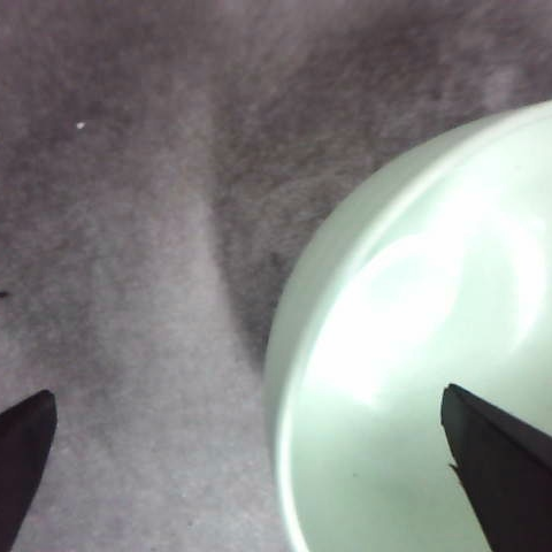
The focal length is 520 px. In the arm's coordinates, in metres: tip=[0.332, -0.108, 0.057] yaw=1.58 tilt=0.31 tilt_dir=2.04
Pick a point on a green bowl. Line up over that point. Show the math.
Green bowl: pixel (461, 269)
Spot straight below the gripper: (255, 402)
Error right in the image: about 0.076 m
Error up in the image: about 0.021 m
Image right, in the arm's axes = (cos(yaw), sin(yaw)) = (cos(1.58), sin(1.58)) = (-0.009, 1.000)
Image up, in the arm's axes = (-sin(yaw), cos(yaw)) = (-1.000, -0.009)
Move = error right * image right + error up * image up = 0.076 * (-0.009, 1.000) + 0.021 * (-1.000, -0.009) = (-0.022, 0.076) m
Goal = tip + move = (0.332, -0.108) + (-0.022, 0.076) = (0.310, -0.032) m
Length of the move = sqrt((-0.022)^2 + 0.076^2) = 0.079 m
Already lined up (within 0.02 m)? 0.079 >= 0.02, so no
